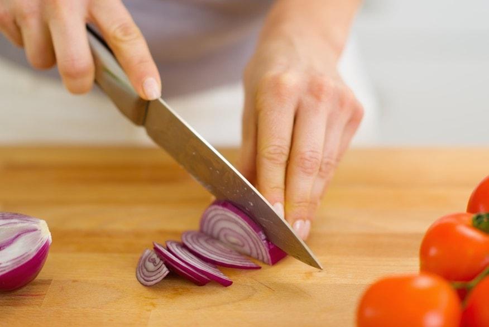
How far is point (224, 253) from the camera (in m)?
0.596
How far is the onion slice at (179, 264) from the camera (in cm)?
56.9
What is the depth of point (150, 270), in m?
0.577
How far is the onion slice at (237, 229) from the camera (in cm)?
59.9
